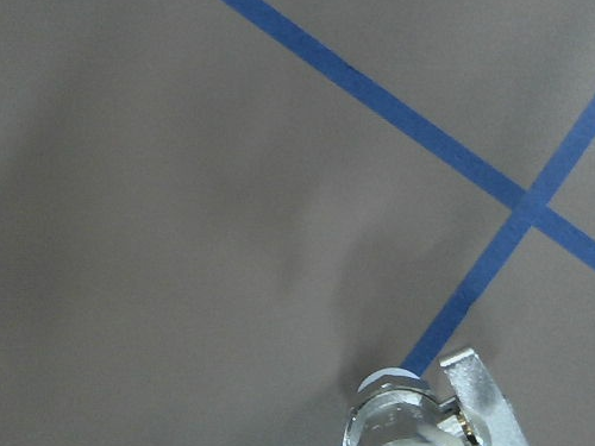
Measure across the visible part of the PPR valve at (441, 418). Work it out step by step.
Physical size ~ 6.3 cm
Endpoints: (349, 418), (514, 418)
Apparent size = 514 - 349 = 165 px
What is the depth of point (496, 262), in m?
0.248
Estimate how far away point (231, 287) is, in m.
0.248
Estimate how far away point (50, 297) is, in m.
0.247
